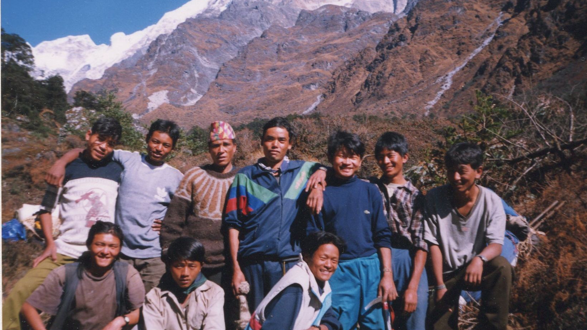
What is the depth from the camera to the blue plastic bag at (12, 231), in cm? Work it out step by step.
Edges: (1, 232), (26, 232)
Physical span across the line of sight ≈ 26.3 cm
Span in the image = 26 - 1 = 25 px
Focal length ≈ 370 px
Depth = focal length · physical span / span in the image = 370 · 26.3 / 25 = 389.2 cm
